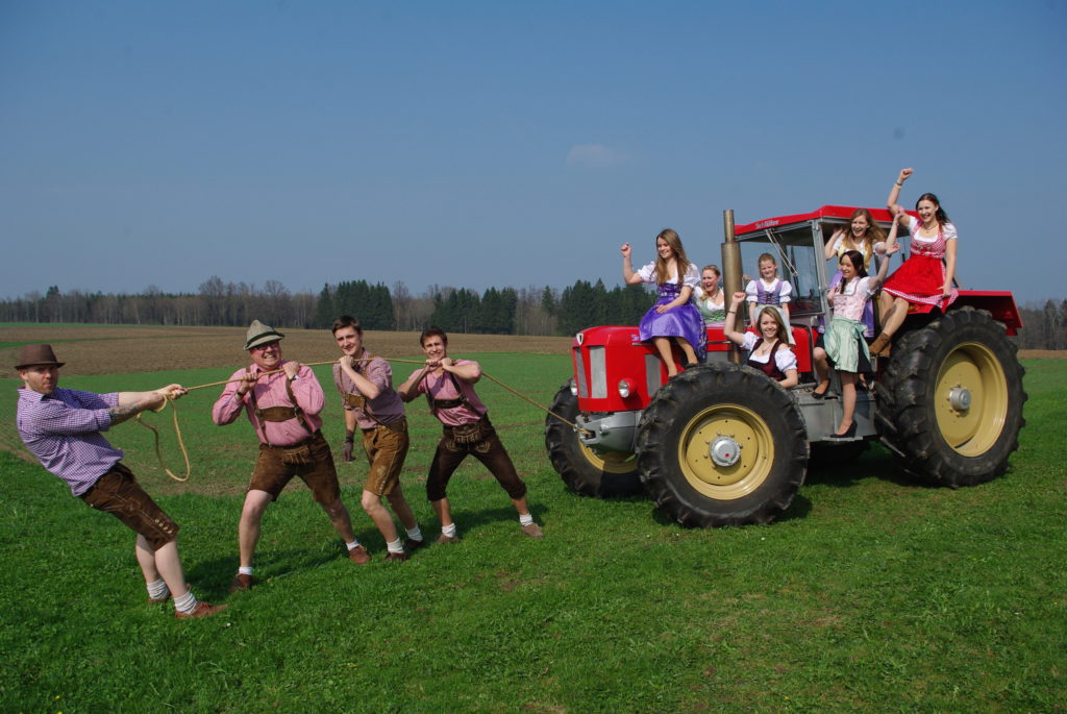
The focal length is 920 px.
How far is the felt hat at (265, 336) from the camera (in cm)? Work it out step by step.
Edge pixels: (243, 348), (283, 335)
Actual span: about 26.3 cm
Span in the image = sqrt((283 - 243)^2 + (348 - 335)^2) = 42 px
Distance = focal length * actual span / span in the image = 920 * 26.3 / 42 = 576.1 cm
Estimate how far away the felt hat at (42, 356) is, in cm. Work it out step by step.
Edge pixels: (14, 367), (64, 363)
Actual span: about 27.6 cm
Span in the image = sqrt((64 - 14)^2 + (367 - 363)^2) = 50 px
Distance = focal length * actual span / span in the image = 920 * 27.6 / 50 = 507.8 cm
